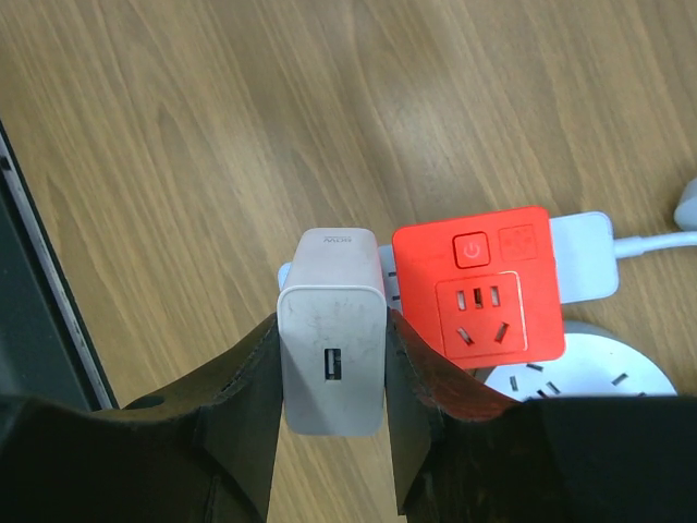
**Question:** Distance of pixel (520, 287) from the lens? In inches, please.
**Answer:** Approximately 6.3 inches.

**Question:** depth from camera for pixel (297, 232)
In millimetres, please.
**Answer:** Roughly 262 millimetres.

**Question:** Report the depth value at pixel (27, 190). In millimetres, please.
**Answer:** It's roughly 293 millimetres from the lens.

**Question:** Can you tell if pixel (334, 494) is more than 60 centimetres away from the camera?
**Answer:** No

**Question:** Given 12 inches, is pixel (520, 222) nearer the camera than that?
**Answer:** Yes

